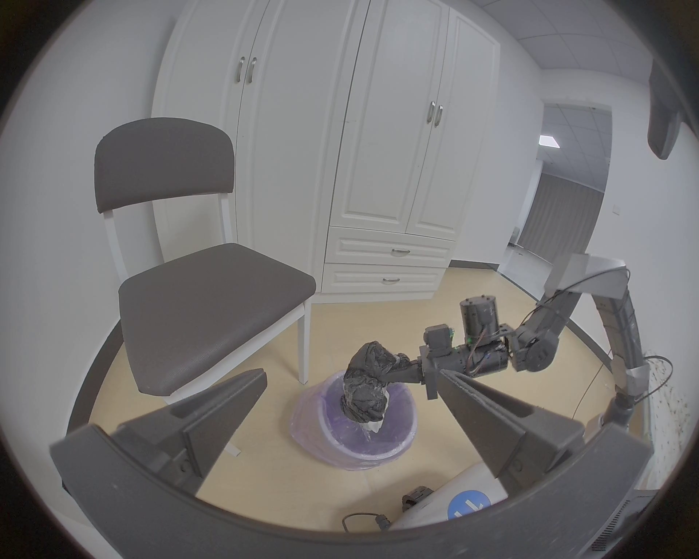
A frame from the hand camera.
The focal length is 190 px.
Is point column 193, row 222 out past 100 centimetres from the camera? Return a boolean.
False

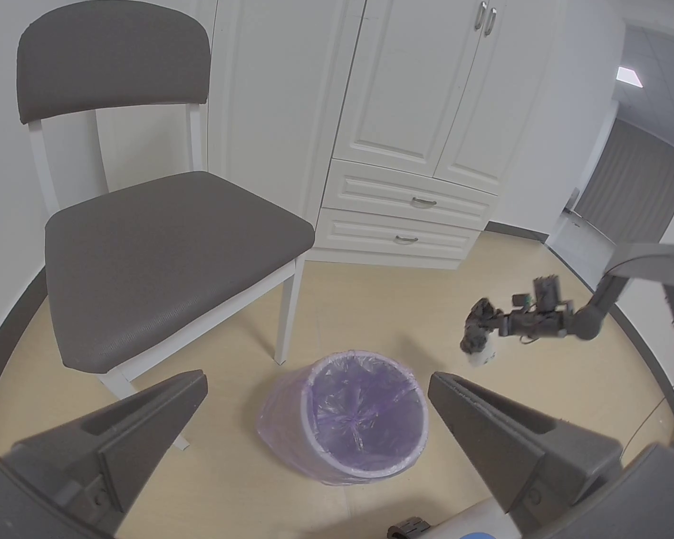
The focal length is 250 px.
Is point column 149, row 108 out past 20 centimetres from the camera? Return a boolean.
True

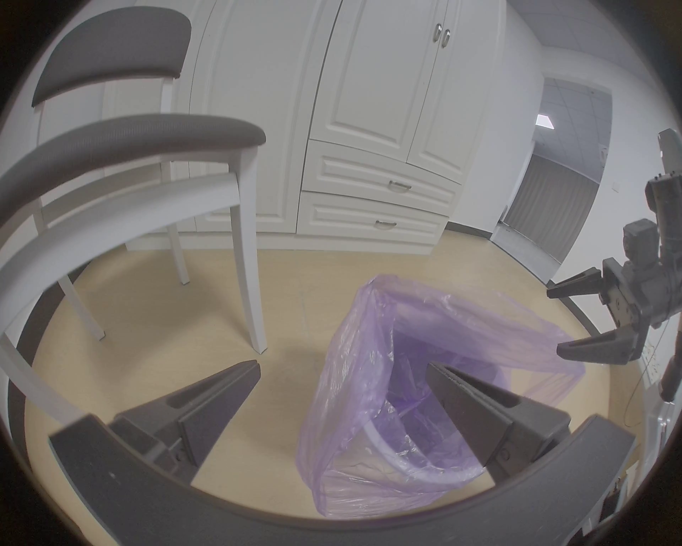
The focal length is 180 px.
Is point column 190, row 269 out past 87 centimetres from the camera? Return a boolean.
False

